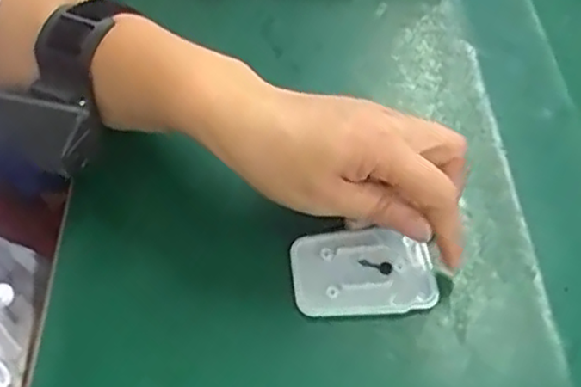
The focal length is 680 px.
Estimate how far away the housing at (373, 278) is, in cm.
34.2
